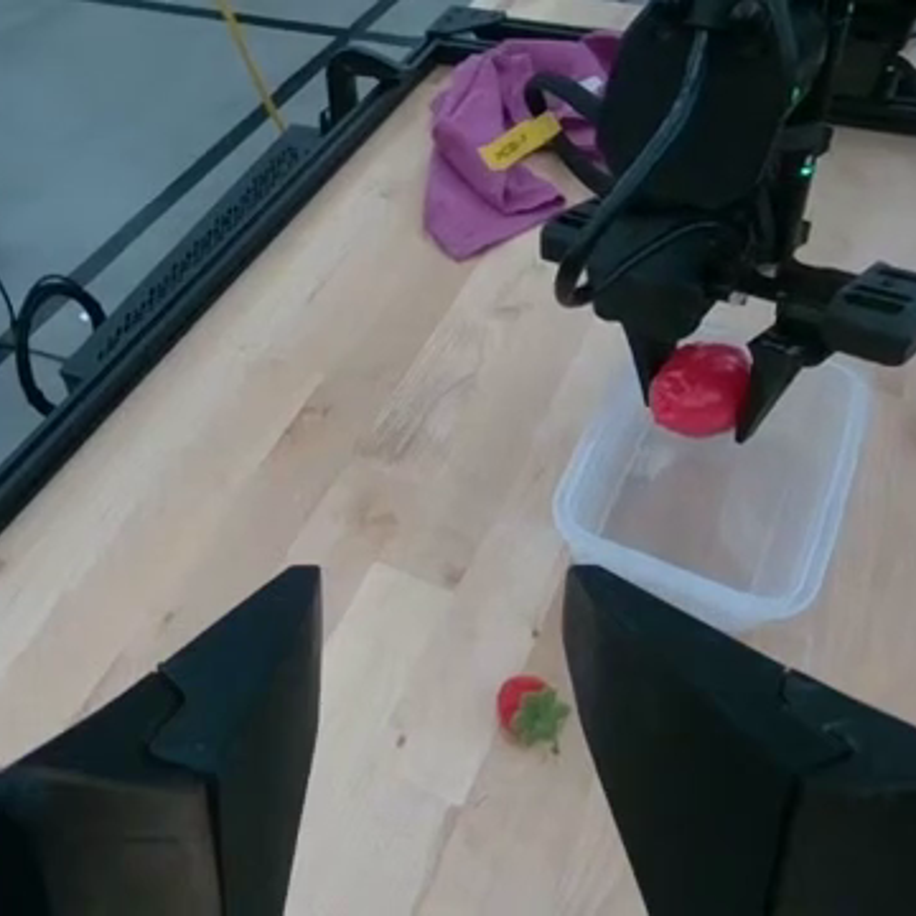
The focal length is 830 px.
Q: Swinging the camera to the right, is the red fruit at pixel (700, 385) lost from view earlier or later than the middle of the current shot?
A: later
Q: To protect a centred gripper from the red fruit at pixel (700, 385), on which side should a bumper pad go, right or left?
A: right
